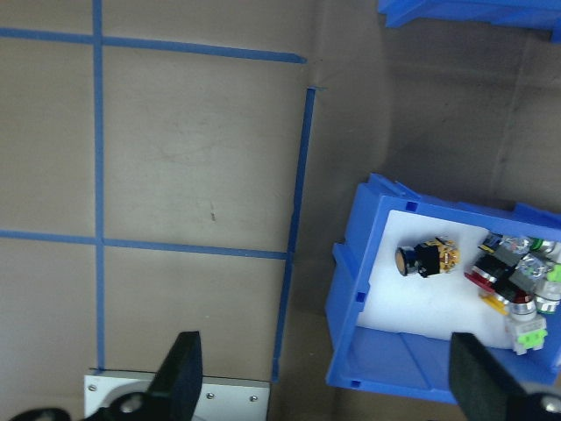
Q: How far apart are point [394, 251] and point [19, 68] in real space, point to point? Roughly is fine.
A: Approx. 48 centimetres.
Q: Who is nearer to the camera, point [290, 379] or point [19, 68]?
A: Point [19, 68].
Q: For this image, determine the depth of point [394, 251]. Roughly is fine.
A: Approx. 50 centimetres.
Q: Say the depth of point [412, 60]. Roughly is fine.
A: Approx. 46 centimetres.
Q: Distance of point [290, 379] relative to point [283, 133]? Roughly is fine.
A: Approx. 34 centimetres.
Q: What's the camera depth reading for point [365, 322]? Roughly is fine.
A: Approx. 52 centimetres.
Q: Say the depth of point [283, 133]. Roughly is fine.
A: Approx. 48 centimetres.
